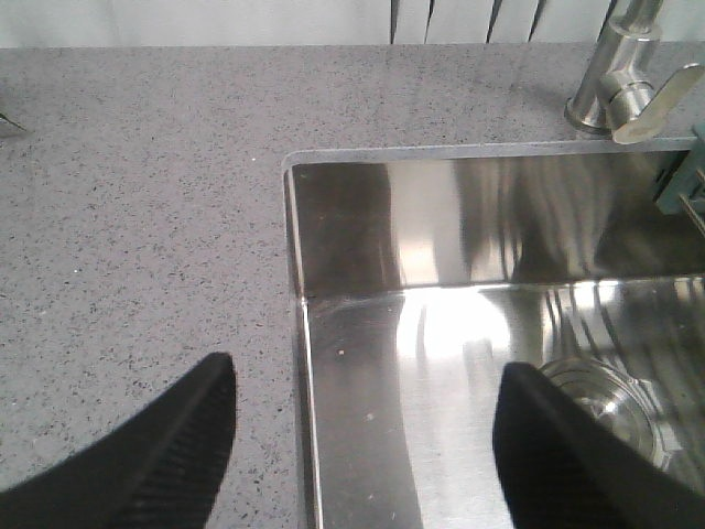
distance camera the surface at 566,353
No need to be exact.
Looks like 0.56 m.
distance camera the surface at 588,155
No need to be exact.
Looks like 0.49 m.
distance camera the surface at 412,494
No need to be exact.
Looks like 0.47 m.
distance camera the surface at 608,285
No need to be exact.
Looks like 0.62 m.
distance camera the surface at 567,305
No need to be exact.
Looks like 0.60 m.
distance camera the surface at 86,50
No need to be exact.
Looks like 0.53 m.
